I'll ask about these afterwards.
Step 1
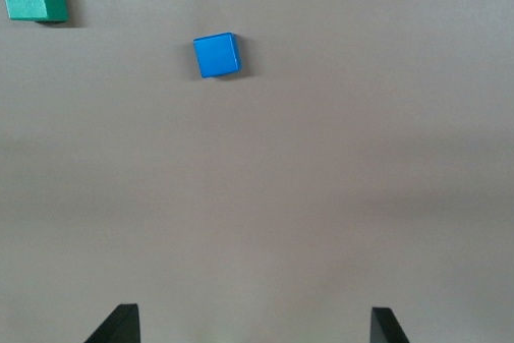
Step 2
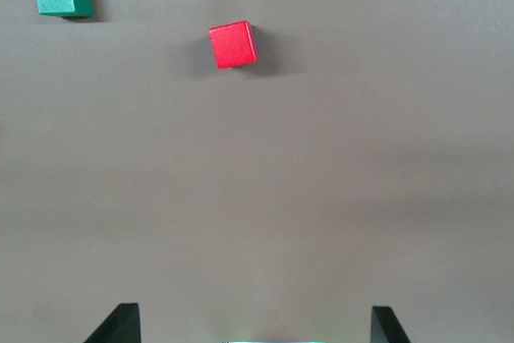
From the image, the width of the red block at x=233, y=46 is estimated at 2.3 in.
